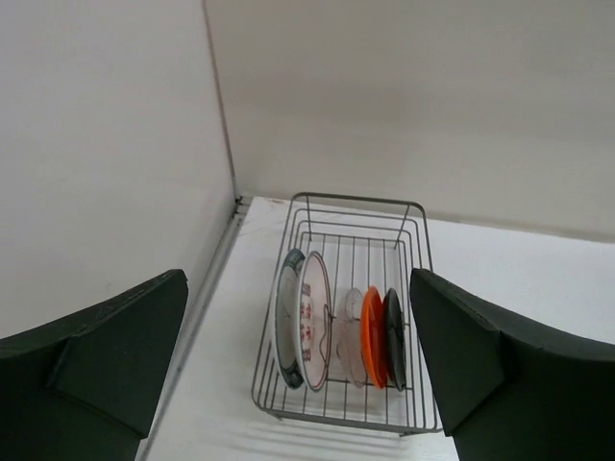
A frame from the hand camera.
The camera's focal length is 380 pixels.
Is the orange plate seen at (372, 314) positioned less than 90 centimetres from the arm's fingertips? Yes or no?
yes
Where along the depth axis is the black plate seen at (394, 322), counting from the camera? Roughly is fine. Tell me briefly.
Close to 54 centimetres.
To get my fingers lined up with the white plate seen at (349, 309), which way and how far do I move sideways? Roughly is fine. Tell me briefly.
Should be 6 centimetres to the right.
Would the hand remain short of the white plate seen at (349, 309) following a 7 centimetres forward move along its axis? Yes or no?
yes
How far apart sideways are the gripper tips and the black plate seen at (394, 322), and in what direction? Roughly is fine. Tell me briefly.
About 13 centimetres to the right, I think.
